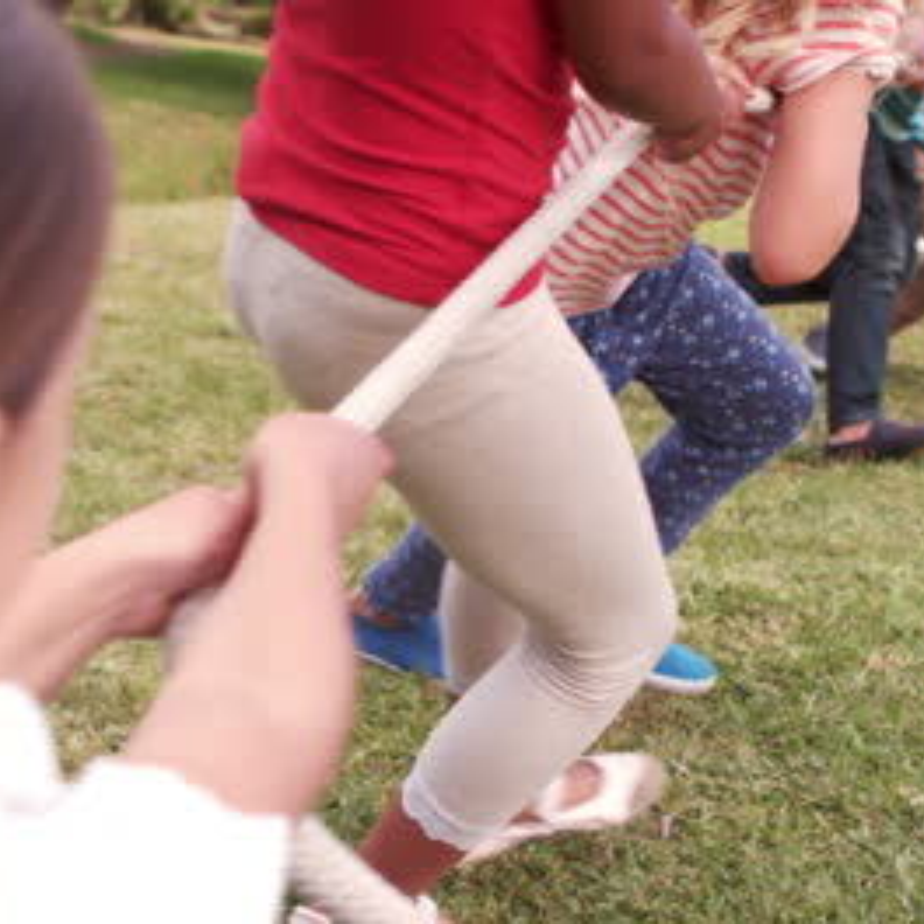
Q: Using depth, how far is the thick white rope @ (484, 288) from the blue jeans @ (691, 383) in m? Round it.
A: ~0.6 m
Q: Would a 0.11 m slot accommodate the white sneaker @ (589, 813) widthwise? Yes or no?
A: yes
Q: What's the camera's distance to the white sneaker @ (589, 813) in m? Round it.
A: It's about 2.0 m away.
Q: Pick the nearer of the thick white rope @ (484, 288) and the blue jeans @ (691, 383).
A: The thick white rope, it seems.
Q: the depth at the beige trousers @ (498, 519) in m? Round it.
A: Looks like 1.6 m.
